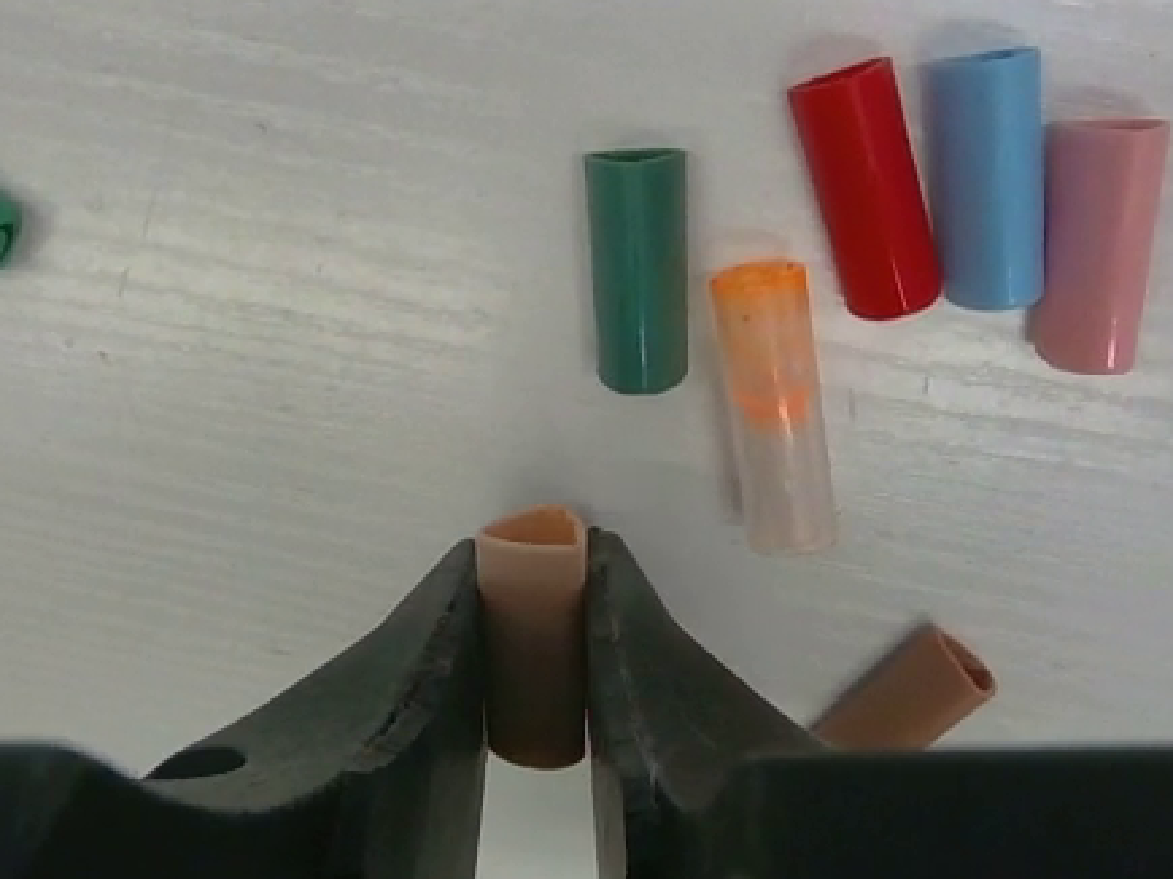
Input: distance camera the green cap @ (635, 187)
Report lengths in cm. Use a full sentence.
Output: From the lens, the green cap @ (635, 187) is about 13.1 centimeters away.
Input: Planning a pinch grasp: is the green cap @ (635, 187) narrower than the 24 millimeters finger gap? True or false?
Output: true
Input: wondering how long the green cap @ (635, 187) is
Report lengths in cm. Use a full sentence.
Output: Measured end to end, the green cap @ (635, 187) is approximately 3.1 centimeters.
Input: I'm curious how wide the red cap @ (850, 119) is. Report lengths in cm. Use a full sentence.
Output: The red cap @ (850, 119) measures 1.2 centimeters across.
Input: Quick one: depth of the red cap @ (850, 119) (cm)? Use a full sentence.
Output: Along the camera's viewing axis, the red cap @ (850, 119) is 12.6 centimeters out.
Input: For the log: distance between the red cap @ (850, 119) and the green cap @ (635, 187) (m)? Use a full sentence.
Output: The straight-line distance between the red cap @ (850, 119) and the green cap @ (635, 187) is 0.027 meters.
